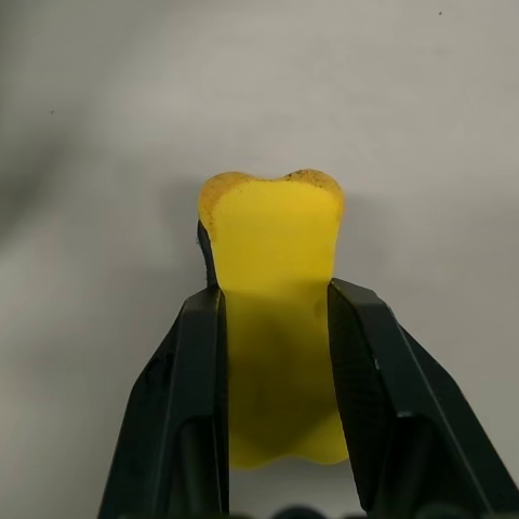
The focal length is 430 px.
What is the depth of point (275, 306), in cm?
9.5
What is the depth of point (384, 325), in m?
0.073
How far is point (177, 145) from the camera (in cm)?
13.1
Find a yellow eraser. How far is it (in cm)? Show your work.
Position in the image: (274, 243)
Edge pixels: (270, 179), (279, 457)
Size in pixels = √((279 − 270)² + (457 − 179)²) = 278 px
True size ≈ 6.1 cm
Distance from the camera = focal length × true size / size in pixels = 430 × 6.1 / 278 = 9.4 cm
